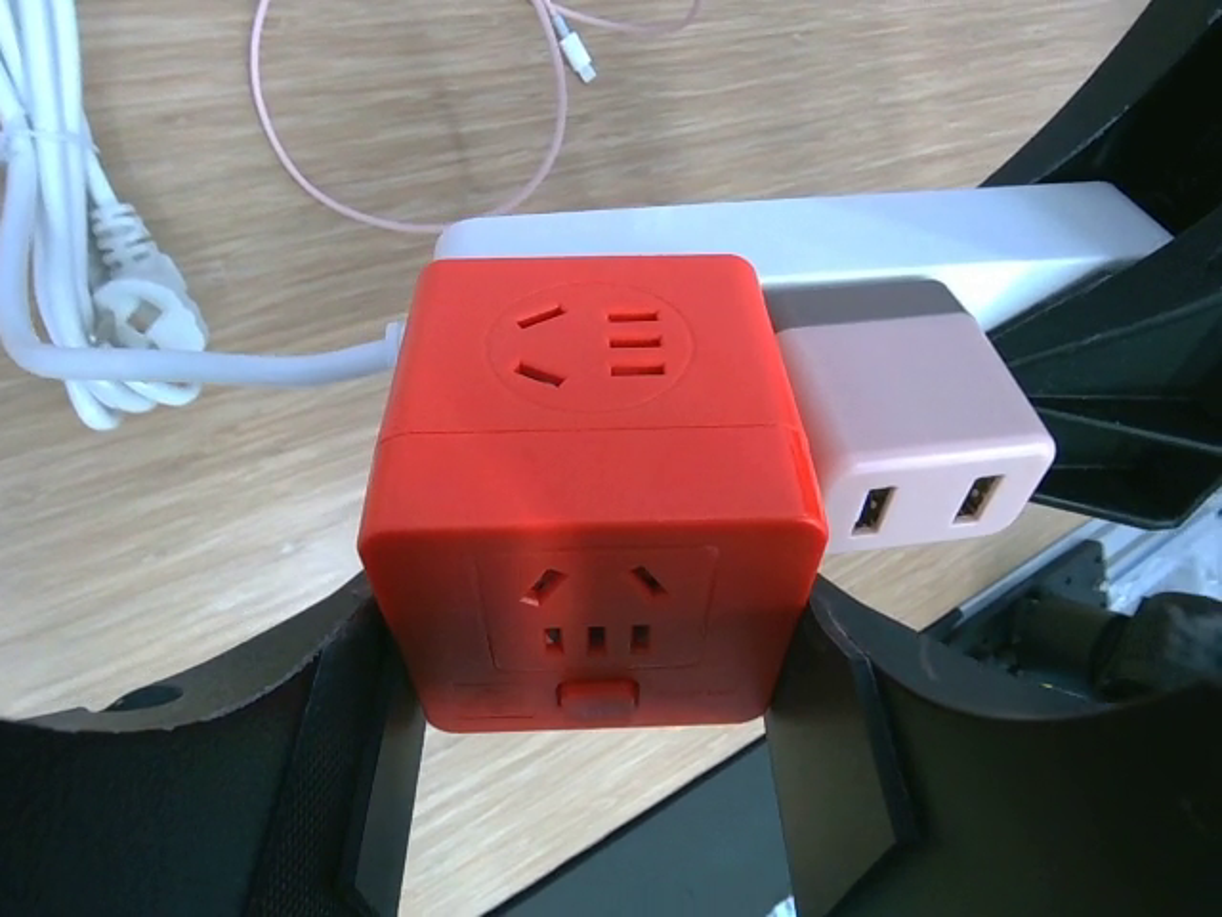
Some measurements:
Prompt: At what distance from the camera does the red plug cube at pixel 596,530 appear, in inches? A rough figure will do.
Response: 4 in.

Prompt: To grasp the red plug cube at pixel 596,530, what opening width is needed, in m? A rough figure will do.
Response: 0.06 m.

